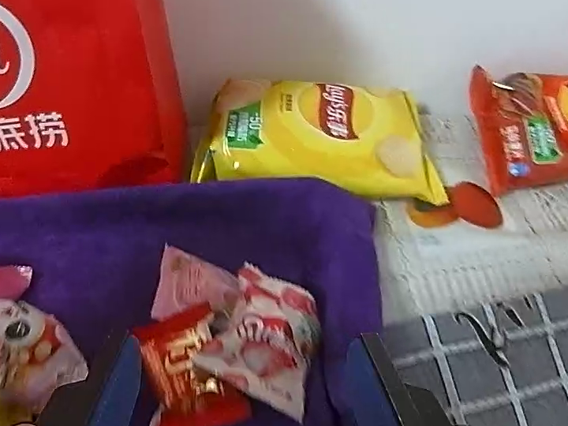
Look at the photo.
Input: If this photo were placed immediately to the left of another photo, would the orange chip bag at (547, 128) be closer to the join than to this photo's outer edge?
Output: Yes.
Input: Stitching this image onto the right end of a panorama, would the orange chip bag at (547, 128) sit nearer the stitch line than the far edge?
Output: No.
